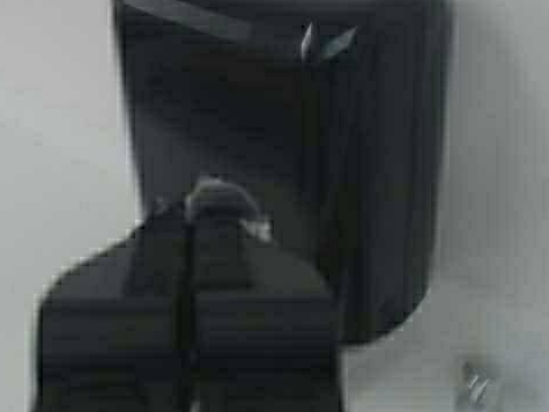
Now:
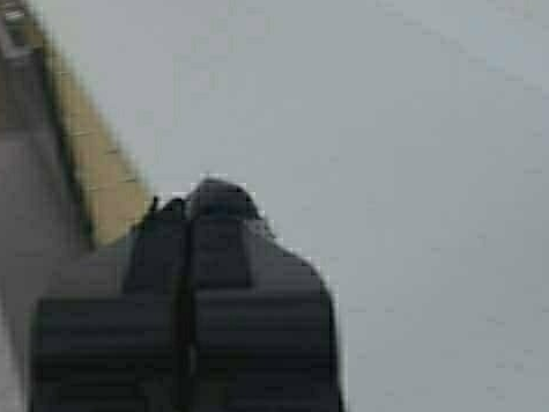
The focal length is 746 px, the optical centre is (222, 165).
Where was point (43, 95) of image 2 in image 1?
out of view
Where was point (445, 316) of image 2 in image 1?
out of view
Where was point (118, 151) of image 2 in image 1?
out of view
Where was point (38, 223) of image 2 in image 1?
out of view
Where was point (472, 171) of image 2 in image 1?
[36, 269]
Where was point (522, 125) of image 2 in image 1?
[91, 215]
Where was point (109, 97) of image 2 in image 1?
out of view
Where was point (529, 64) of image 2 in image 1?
[85, 160]
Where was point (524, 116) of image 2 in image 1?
[93, 206]
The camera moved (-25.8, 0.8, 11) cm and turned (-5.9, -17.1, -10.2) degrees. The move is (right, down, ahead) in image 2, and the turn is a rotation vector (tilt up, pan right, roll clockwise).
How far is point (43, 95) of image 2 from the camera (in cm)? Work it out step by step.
Match in image 1: out of view, so can't triangulate
Depth: about 176.2 cm
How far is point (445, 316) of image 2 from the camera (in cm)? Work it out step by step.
Match in image 1: out of view, so can't triangulate
Depth: about 71.8 cm
